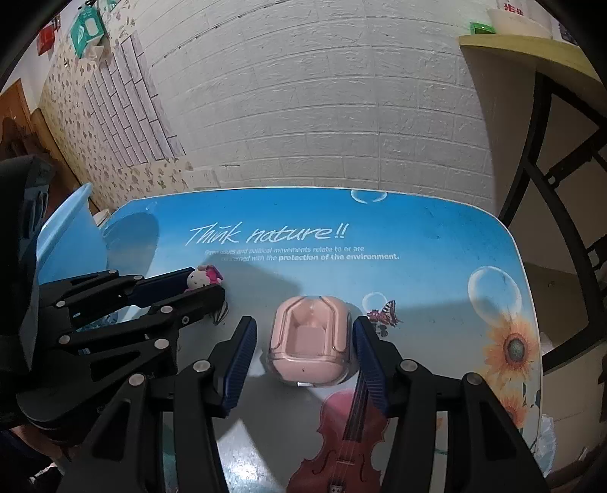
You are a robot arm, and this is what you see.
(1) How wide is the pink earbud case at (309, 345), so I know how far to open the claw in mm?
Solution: 38
